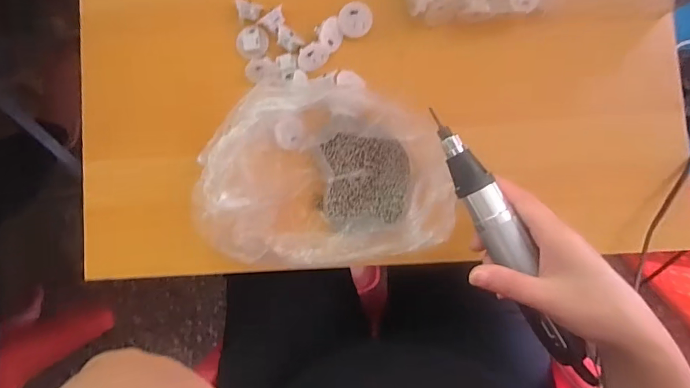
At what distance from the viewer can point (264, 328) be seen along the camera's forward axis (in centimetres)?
50.3

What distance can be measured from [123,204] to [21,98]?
0.618m

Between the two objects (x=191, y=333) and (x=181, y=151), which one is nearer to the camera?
(x=181, y=151)

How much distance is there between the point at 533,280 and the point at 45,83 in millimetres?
1036

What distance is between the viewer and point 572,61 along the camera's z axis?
1.678ft

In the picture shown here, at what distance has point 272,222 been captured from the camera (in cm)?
42.4

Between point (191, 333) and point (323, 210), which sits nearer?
point (323, 210)

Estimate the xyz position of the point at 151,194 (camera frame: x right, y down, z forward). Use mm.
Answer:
(-229, 1, 509)

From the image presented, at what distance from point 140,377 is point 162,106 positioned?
1.122ft

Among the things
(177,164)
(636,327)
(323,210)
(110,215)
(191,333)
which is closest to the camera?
(636,327)

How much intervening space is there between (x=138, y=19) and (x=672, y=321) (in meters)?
1.180

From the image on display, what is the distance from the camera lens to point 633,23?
0.466 metres

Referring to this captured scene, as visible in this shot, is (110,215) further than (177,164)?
No

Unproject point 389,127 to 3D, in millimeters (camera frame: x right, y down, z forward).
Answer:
(40, -62, 410)

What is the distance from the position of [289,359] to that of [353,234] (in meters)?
0.185

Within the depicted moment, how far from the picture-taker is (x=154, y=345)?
101.5 cm

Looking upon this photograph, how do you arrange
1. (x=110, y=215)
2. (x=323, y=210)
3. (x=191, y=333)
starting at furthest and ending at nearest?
(x=191, y=333)
(x=110, y=215)
(x=323, y=210)

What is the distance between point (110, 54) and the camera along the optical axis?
1.559 feet

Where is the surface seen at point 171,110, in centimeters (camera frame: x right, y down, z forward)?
(-21.3, -10.2, 52.6)

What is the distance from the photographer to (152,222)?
51.2 cm

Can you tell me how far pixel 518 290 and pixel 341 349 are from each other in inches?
9.92

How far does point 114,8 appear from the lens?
47.8cm

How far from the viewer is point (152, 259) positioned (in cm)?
51.0
